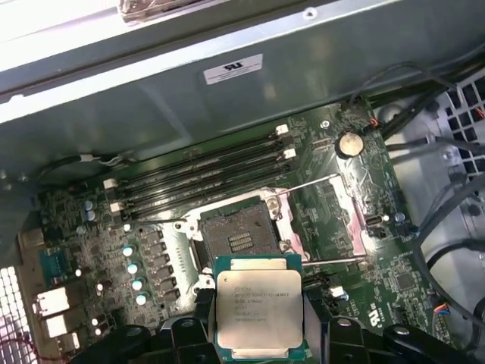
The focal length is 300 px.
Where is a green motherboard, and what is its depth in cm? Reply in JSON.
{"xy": [304, 193], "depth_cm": 25.6}
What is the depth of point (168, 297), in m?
0.245
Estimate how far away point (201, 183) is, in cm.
25.7
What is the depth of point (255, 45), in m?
0.116
